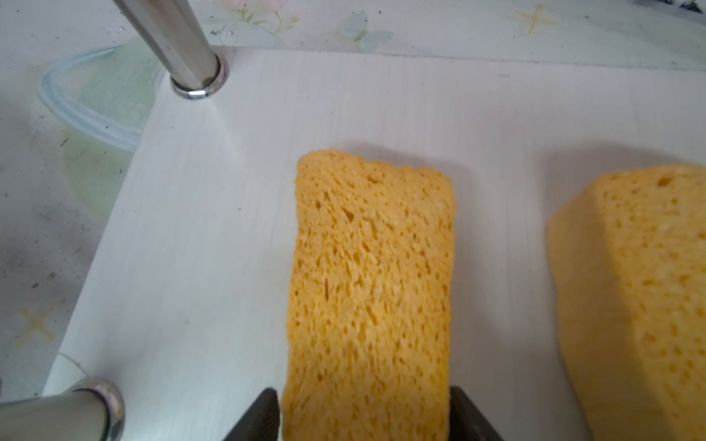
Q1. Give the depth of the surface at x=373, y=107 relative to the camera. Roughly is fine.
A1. 15 cm.

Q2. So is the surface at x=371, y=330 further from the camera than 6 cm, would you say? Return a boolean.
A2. True

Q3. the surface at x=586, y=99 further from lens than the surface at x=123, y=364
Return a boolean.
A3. True

